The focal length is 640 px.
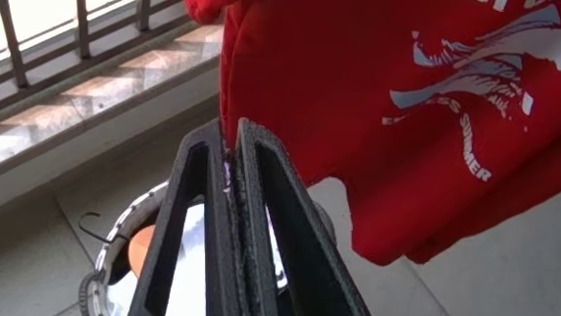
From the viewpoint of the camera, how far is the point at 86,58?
1.266 m

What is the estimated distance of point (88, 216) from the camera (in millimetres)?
1395

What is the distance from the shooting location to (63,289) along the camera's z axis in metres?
1.315

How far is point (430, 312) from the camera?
1514 mm

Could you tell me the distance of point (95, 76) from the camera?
129.6 centimetres

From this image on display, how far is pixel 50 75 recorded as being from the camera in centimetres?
122.4

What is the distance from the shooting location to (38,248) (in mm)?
1343
